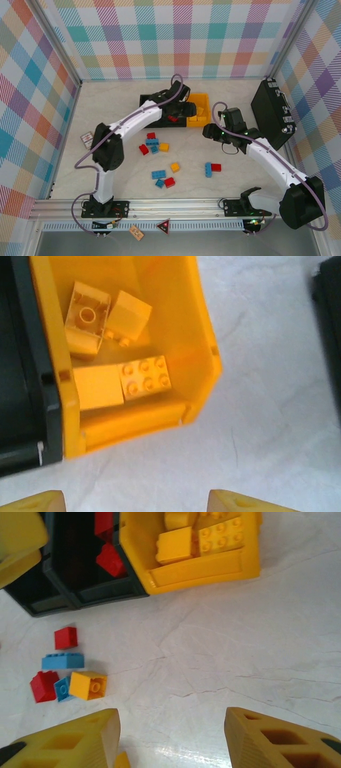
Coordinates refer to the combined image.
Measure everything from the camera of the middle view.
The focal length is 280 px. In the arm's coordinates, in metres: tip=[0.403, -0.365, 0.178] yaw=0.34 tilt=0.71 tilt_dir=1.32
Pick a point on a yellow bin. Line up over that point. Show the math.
Yellow bin: at (198, 316)
Spot straight below the gripper: (55, 462)
Offset right in the image ≈ 0.088 m
Offset up in the image ≈ 0.112 m
Image right, in the arm's axes = (cos(yaw), sin(yaw)) = (cos(0.34), sin(0.34)) = (0.943, 0.333)
Image up, in the arm's axes = (-sin(yaw), cos(yaw)) = (-0.333, 0.943)
Move = offset right × image right + offset up × image up = 0.088 × (0.943, 0.333) + 0.112 × (-0.333, 0.943) = (0.046, 0.135) m
Goal = tip + move = (0.403, -0.365) + (0.046, 0.135) = (0.449, -0.230) m
Length of the move = √(0.046² + 0.135²) = 0.143 m
Lined up before moving (within 0.02 m)? 0.143 ≥ 0.02, so no
